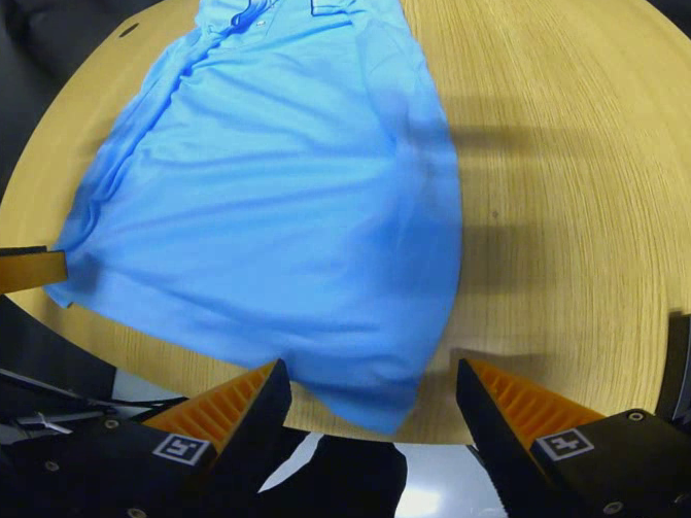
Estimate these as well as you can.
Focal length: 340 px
Which sits in front relative to the camera, the spot at column 160, row 39 or the spot at column 632, row 198?
The spot at column 632, row 198
What distance is the spot at column 612, row 107 from the camera at (cm)? Roughly is fine.
15 cm
distance camera the spot at column 85, row 231
In cm, please. Roughly is fine.
22 cm
Estimate the distance from the camera to the spot at column 385, row 48. In cm, please. Roughly is fine.
20 cm
